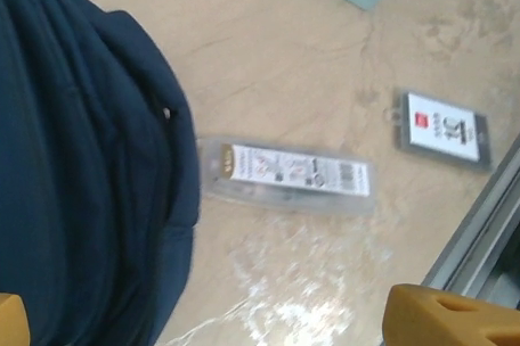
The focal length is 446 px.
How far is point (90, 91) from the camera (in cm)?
23.8
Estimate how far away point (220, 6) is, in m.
0.36
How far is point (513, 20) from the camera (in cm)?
46.1
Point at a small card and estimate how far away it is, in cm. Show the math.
Pixel: (442, 128)
Edge pixels: (395, 117), (489, 143)
Apparent size = √((489 - 395)² + (143 - 117)²) = 98 px
Real size ≈ 8.5 cm
Distance from the camera = focal length · real size / apparent size = 446 · 8.5 / 98 = 38.7 cm
